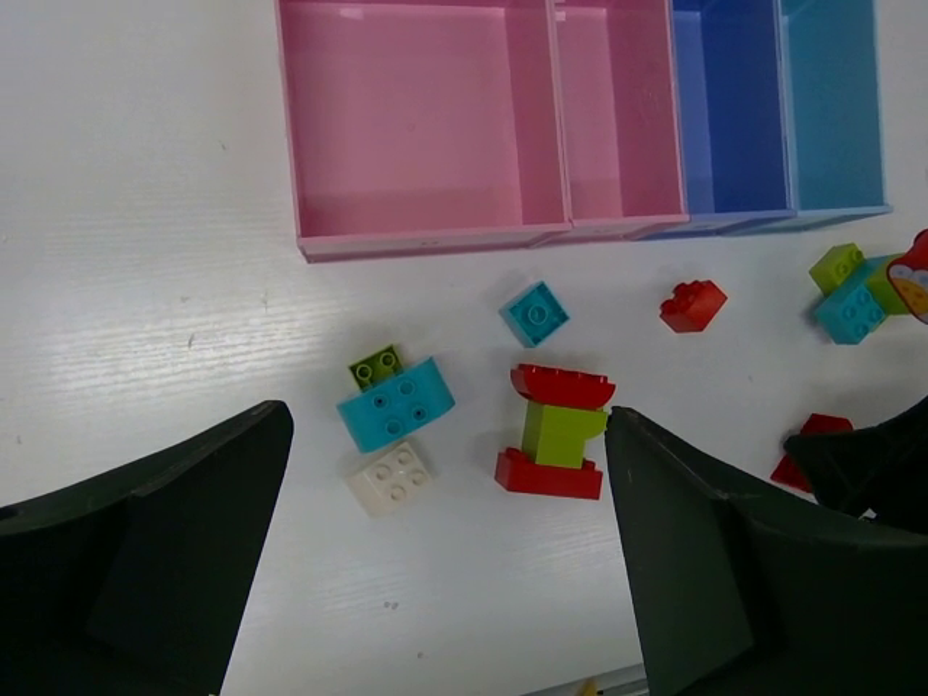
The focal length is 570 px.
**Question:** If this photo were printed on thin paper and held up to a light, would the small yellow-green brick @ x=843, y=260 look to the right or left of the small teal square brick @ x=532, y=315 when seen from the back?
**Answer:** Left

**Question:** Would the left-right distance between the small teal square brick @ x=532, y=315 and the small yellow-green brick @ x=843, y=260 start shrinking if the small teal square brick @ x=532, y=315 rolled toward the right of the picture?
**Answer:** Yes

